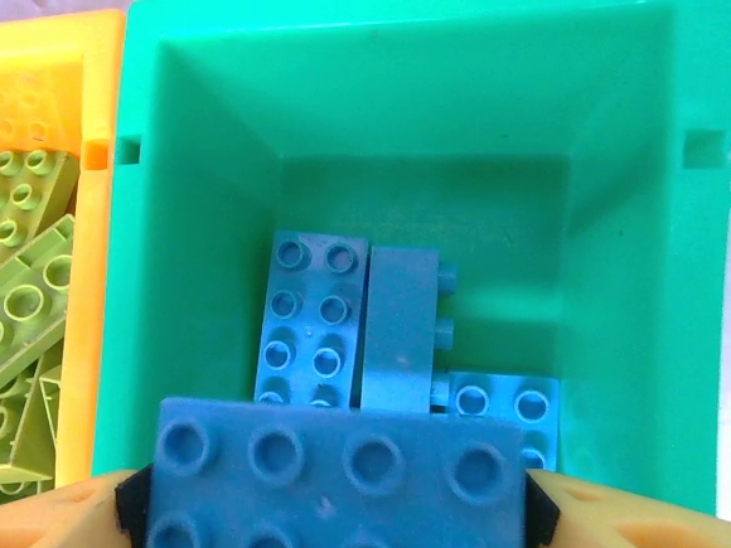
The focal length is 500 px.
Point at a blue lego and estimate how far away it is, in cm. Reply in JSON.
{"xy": [405, 330], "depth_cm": 13.7}
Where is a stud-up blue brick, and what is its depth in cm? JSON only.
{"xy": [343, 504], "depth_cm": 7.6}
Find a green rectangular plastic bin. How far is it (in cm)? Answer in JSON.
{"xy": [538, 139], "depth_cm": 14.6}
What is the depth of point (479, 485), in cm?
7.5
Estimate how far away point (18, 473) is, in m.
0.156
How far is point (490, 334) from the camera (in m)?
0.162
